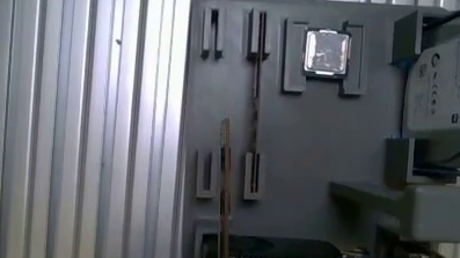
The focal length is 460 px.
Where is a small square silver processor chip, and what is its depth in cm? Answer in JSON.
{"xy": [326, 45], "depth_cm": 34.8}
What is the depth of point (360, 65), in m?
0.353
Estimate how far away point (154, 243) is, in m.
0.372
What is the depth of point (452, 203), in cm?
23.1
